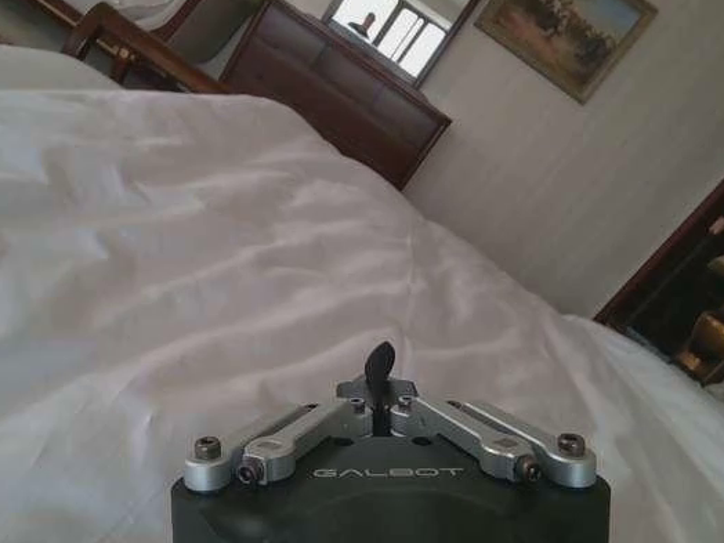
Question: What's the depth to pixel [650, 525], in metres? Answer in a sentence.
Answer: Pixel [650, 525] has a depth from the camera of 0.62 meters.

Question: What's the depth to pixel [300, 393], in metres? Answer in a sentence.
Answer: Pixel [300, 393] has a depth from the camera of 0.40 meters.

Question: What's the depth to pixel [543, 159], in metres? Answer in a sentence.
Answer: Pixel [543, 159] has a depth from the camera of 3.33 meters.

